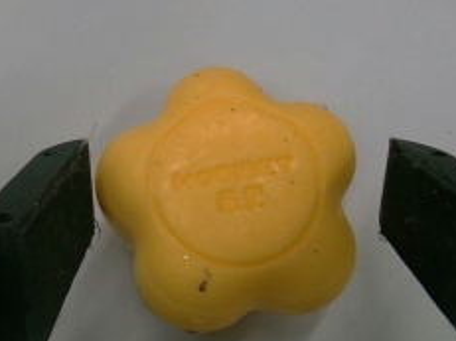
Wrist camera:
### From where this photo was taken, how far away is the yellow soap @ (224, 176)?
9.7 cm from the camera.

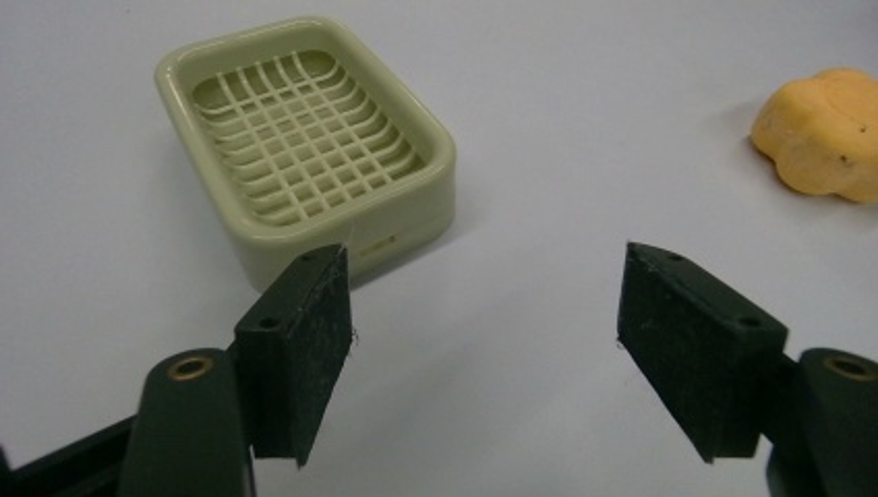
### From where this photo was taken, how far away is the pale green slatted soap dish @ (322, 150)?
18.5 cm from the camera.

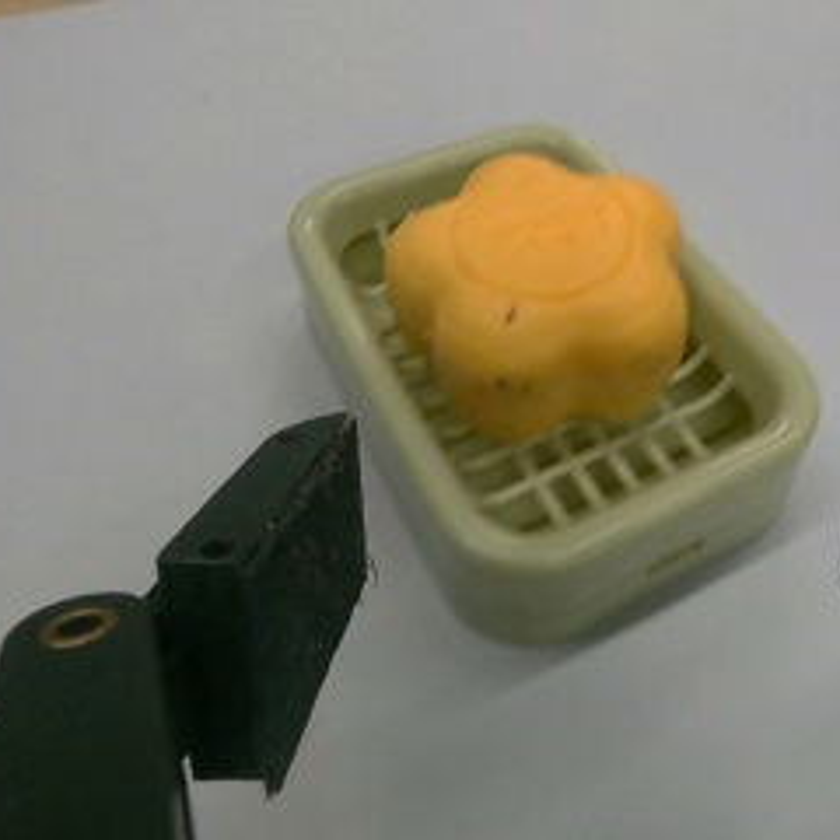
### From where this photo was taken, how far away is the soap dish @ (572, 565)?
13.4 cm from the camera.

